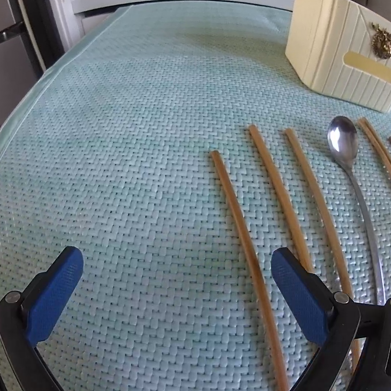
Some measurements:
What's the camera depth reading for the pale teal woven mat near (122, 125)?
18.3 centimetres.
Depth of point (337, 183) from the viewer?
15.7 centimetres.
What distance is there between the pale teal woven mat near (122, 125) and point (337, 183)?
18.8 centimetres.
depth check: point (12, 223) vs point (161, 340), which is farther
Point (12, 223).
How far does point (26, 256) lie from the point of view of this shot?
11.9 centimetres.
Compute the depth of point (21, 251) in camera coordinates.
12.1 centimetres.
